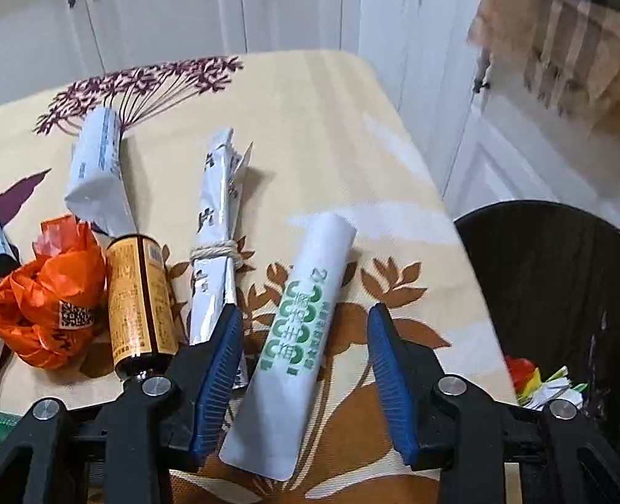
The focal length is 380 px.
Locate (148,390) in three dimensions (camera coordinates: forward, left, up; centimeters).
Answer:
(7.6, 3.6, -3.2)

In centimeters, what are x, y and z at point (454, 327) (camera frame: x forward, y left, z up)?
(13.4, -5.4, -2.9)

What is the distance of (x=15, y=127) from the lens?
233 millimetres

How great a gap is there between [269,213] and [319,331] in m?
0.066

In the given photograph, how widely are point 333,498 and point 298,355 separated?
49 mm

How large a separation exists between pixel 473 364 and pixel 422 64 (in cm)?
78.6

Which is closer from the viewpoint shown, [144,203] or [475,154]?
[144,203]

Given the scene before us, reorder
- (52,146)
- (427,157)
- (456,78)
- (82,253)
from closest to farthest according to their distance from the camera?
(82,253) < (52,146) < (456,78) < (427,157)

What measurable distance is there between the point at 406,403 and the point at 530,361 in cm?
30.6

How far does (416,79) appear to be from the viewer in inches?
30.91

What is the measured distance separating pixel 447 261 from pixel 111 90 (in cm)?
26.9

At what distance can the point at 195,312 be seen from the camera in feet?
0.422

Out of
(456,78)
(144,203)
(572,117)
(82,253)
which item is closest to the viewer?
(82,253)

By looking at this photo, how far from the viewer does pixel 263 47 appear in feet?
3.305

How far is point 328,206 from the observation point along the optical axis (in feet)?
0.561

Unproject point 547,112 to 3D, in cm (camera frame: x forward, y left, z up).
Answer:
(44.3, -34.4, 19.3)

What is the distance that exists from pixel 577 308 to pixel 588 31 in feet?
0.939

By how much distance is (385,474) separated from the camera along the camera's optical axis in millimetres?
104

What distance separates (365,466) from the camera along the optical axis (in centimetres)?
10.6

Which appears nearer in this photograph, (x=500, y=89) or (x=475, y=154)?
(x=500, y=89)

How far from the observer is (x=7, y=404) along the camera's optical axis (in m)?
0.111

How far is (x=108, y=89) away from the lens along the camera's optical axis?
0.251 m

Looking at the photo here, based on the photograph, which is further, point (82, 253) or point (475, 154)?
point (475, 154)
